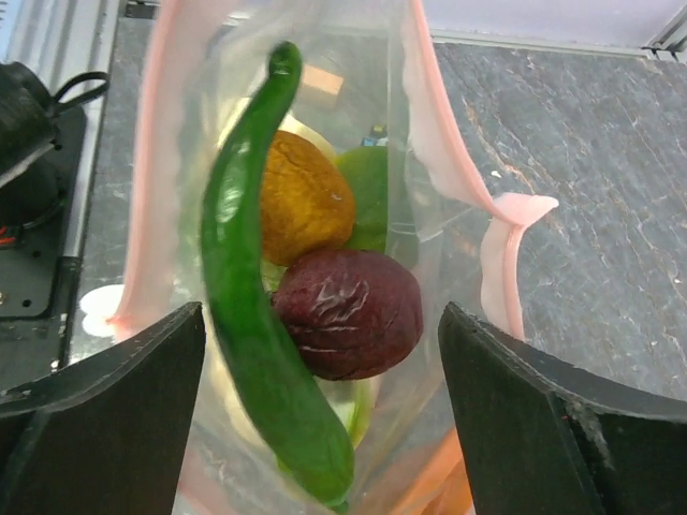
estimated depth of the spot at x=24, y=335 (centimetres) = 32.7
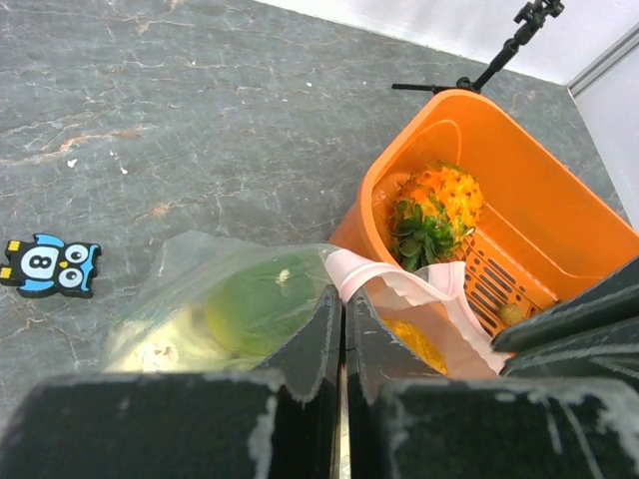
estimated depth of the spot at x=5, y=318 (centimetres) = 37.4
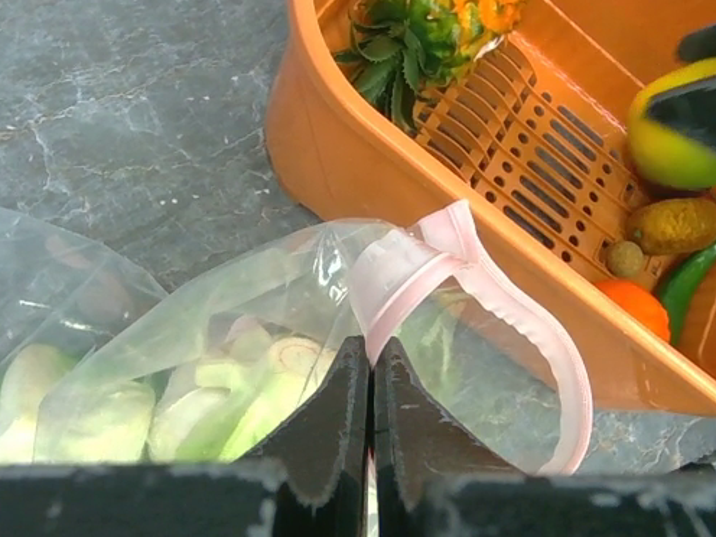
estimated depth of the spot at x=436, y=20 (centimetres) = 38.0
